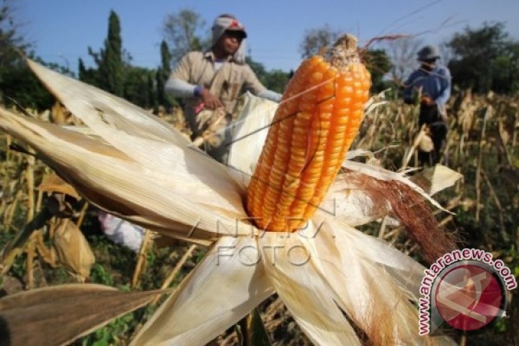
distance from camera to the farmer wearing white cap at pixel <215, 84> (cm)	360
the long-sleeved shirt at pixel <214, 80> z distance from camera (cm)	359
